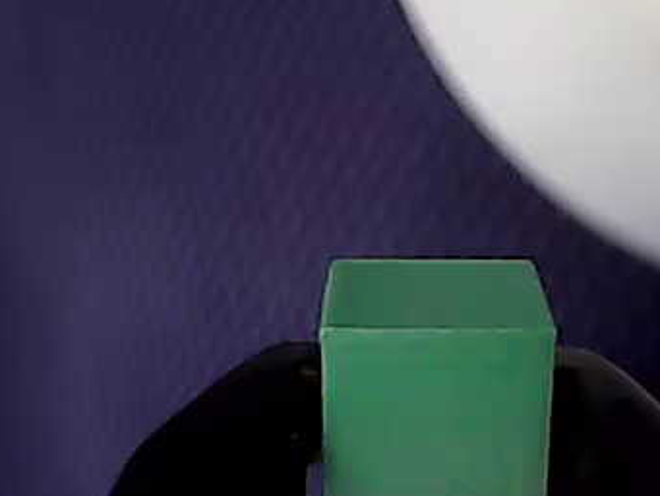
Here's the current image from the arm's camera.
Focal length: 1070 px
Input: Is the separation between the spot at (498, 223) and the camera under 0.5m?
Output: Yes.
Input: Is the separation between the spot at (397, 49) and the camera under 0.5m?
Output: Yes.
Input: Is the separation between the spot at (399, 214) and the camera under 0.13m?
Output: No.
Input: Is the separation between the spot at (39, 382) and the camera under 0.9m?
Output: Yes.
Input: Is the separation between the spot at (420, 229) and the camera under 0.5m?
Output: Yes.
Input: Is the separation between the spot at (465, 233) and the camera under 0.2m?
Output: No.
